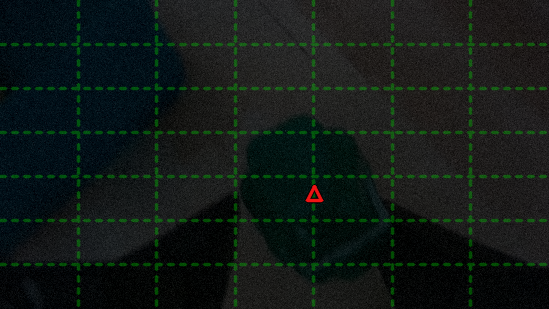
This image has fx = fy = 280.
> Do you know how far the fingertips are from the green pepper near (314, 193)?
3.2 cm
